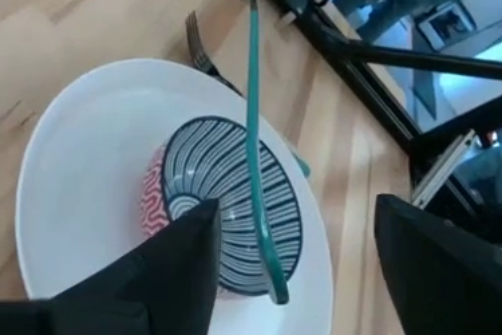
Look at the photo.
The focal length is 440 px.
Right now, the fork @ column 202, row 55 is 0.327 m from the gripper tips.
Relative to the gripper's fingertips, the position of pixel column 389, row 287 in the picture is lower.
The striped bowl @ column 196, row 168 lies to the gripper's left.
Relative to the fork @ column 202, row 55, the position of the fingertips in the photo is lower.
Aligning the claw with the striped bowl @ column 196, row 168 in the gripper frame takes 0.053 m to the left and 0.068 m down.
